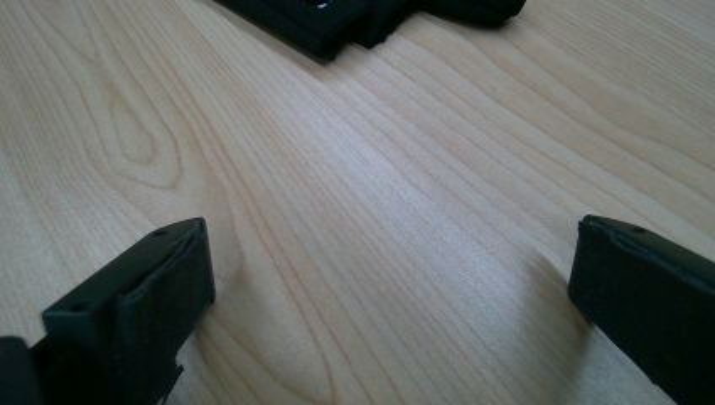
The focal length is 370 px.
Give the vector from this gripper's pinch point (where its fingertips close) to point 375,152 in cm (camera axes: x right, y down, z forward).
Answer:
(-0.3, -2.2, 0.5)

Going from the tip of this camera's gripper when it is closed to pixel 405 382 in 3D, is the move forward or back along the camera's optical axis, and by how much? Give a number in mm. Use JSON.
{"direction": "back", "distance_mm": 24}

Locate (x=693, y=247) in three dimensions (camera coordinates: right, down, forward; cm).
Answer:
(9.6, 1.3, 10.4)

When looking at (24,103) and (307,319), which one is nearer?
(307,319)

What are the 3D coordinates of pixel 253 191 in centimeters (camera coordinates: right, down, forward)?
(-3.1, -0.3, 11.1)

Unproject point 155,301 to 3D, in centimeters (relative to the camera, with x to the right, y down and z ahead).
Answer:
(-3.4, 1.7, 6.2)

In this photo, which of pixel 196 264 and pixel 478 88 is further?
pixel 478 88

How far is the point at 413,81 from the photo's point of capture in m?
0.131

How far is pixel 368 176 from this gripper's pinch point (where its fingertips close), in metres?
0.015

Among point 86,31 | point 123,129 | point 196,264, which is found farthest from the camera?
point 86,31

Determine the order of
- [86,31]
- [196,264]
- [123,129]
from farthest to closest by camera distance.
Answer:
[86,31]
[123,129]
[196,264]

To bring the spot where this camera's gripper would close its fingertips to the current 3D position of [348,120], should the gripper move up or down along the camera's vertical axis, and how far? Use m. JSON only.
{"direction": "up", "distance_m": 0.034}

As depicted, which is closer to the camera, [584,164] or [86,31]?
[584,164]

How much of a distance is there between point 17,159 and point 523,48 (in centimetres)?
17.9

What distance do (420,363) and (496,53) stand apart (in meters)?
0.114

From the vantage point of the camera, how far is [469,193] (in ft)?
0.365

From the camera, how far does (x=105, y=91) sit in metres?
0.128

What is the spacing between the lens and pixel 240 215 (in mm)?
107

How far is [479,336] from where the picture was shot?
93 millimetres

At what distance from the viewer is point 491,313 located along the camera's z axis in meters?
0.096

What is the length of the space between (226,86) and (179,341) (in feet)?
0.298

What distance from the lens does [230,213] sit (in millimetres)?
108

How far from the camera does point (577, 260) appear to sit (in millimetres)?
82

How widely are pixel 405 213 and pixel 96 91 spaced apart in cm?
11.5

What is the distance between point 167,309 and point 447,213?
7.6 cm

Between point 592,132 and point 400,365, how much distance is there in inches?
3.89

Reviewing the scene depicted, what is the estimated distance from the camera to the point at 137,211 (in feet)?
0.352
